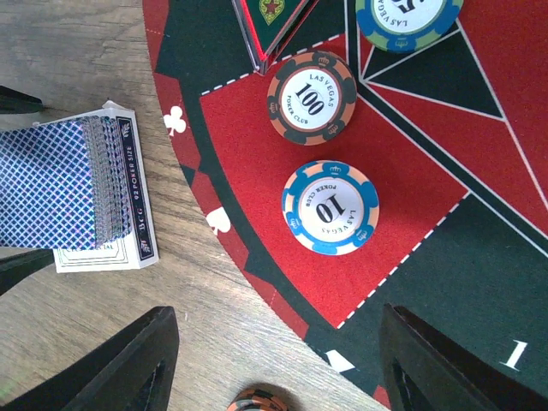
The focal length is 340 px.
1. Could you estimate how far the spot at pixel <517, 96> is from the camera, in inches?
Roughly 5.1 in
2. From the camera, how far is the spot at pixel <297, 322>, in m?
Roughly 0.172 m
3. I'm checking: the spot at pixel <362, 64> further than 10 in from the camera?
No
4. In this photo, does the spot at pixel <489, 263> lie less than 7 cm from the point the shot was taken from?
No
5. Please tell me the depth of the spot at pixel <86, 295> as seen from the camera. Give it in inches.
Roughly 8.8 in
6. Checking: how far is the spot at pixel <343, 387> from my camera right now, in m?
Roughly 0.171 m
